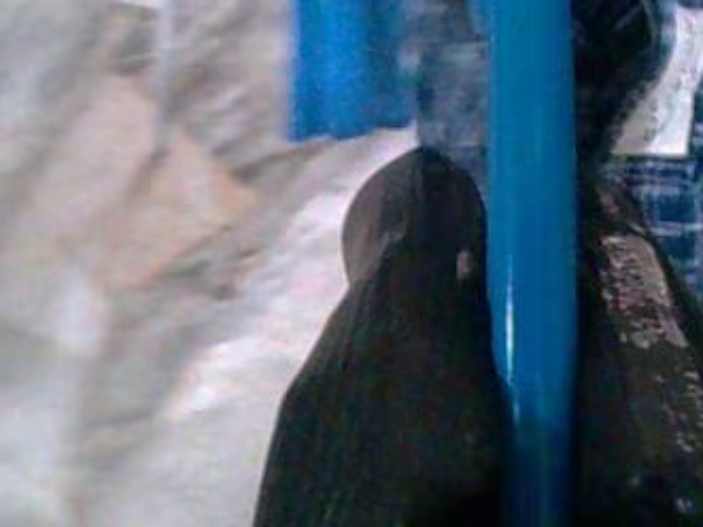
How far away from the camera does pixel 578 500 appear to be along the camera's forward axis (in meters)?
0.06

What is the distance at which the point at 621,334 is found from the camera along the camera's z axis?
6.4 centimetres

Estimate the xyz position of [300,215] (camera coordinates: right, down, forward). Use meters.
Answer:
(-0.061, -0.058, 1.056)

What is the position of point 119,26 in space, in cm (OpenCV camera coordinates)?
(-34.0, -34.8, 126.8)

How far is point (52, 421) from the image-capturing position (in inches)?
36.48

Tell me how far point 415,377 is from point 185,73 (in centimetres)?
120.2

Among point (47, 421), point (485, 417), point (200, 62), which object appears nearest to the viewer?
point (485, 417)

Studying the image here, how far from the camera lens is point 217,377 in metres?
0.94

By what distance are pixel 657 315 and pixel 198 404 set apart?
892 mm

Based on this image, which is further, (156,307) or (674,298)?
(156,307)

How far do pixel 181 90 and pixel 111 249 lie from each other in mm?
269

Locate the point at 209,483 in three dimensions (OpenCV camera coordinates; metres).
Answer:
(-0.137, 0.211, 0.886)

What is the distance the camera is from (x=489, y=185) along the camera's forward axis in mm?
68

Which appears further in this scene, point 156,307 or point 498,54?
point 156,307

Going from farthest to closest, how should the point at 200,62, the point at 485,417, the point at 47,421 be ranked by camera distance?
the point at 200,62, the point at 47,421, the point at 485,417

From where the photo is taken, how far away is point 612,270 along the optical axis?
0.227 feet

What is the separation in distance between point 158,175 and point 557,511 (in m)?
1.08

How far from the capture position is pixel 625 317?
0.213 ft

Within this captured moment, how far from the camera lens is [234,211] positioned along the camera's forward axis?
1064 millimetres

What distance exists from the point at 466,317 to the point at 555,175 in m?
0.01

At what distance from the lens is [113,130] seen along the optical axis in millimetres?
1149

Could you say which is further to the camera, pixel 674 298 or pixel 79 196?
pixel 79 196

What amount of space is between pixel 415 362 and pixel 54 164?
1.13m
